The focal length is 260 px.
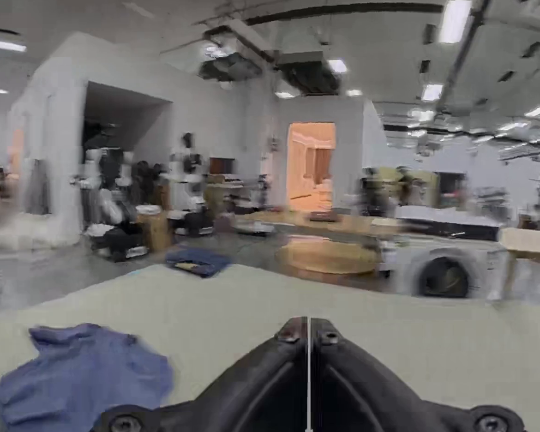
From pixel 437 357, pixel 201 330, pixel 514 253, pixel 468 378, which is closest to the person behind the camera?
pixel 468 378

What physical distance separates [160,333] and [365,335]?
22.17 inches

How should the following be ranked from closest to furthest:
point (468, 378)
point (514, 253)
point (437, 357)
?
point (468, 378), point (437, 357), point (514, 253)

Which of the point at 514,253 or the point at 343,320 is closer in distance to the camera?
the point at 343,320

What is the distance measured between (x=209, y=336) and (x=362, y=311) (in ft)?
1.577

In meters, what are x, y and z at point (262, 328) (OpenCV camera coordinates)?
(-0.026, 0.314, 0.696)

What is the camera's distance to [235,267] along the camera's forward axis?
4.023 feet

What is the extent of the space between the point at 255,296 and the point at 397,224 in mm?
1070

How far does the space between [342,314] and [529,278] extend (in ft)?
3.592

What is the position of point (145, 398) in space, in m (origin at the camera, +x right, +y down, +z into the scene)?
(-0.265, 0.365, 0.416)

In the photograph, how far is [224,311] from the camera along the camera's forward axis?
788mm

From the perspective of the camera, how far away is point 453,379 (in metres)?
0.418

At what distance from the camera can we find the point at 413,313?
74.1cm

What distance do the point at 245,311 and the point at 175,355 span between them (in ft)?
0.937

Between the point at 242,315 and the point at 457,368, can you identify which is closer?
the point at 457,368

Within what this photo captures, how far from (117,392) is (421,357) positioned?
27.71 inches

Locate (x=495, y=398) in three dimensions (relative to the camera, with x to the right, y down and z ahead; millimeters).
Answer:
(449, 399, 318)

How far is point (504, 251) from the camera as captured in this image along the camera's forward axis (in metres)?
0.955

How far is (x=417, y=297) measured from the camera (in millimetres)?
845

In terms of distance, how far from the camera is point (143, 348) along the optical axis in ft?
1.896

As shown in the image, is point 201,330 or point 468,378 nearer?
point 468,378

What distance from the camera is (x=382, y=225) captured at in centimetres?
157.9

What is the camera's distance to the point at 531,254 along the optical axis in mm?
845
